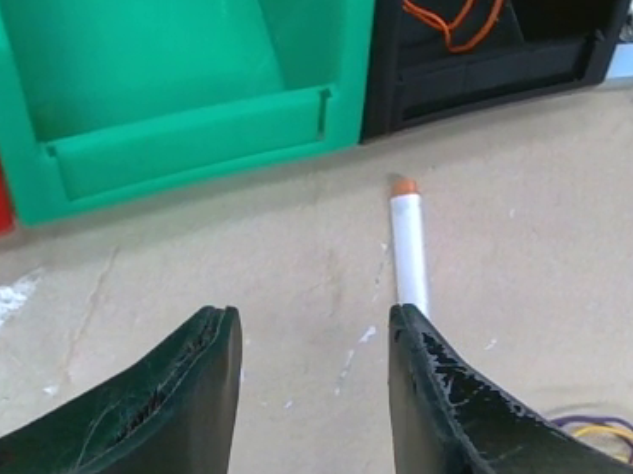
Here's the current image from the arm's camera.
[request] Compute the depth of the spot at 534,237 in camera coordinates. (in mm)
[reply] 324 mm
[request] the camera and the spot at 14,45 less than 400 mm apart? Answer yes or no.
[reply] Yes
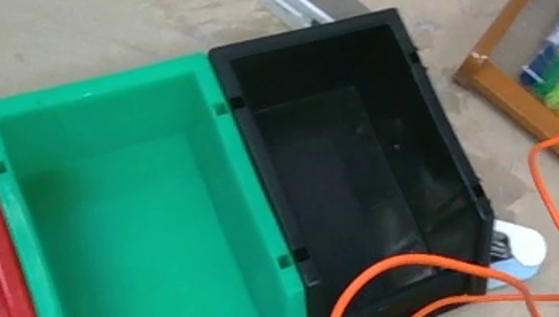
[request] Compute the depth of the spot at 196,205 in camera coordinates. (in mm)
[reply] 437 mm
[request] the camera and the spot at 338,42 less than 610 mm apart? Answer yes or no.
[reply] Yes
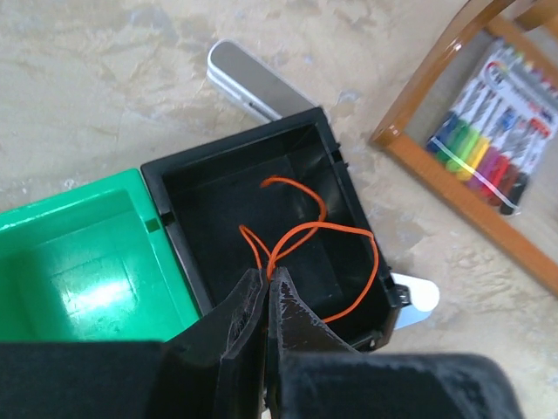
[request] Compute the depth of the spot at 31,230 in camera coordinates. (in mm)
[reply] 221 mm
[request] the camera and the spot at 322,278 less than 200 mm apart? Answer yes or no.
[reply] No
